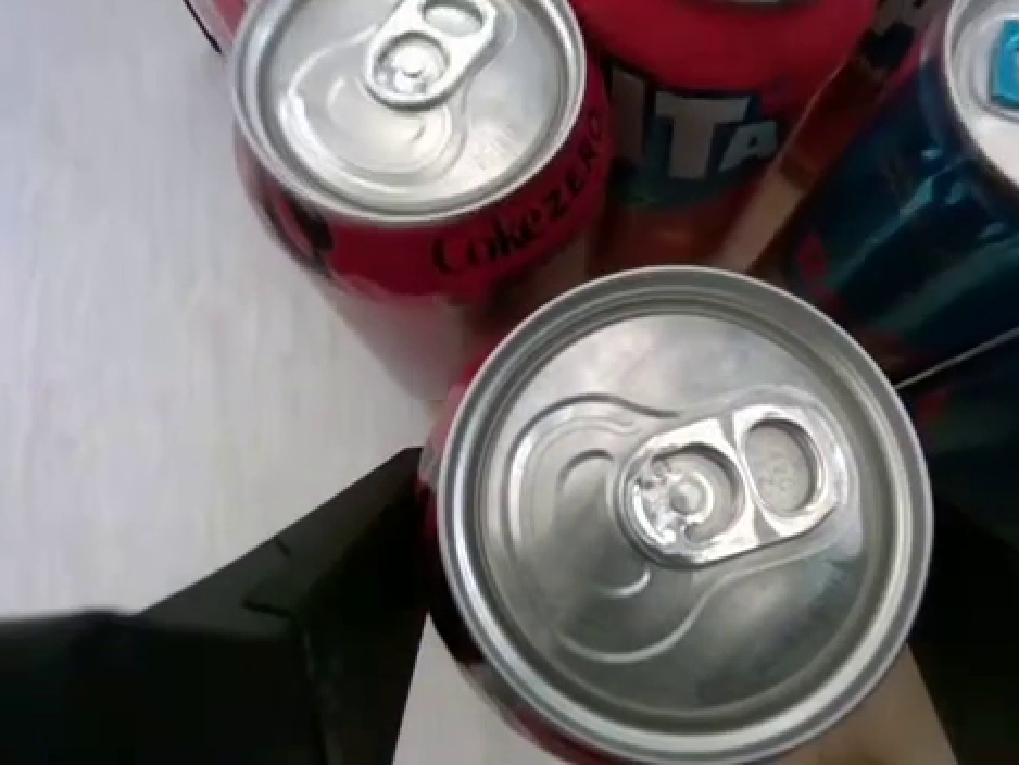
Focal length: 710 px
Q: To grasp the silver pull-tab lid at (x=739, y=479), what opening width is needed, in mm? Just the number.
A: 17
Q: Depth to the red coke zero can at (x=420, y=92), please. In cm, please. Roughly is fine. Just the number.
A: 11
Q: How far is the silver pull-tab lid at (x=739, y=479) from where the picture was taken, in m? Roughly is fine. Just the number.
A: 0.08
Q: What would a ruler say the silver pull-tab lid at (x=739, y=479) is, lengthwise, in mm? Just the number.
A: 28
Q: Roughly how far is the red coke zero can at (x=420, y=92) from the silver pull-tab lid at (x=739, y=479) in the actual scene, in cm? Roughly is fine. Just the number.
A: 7
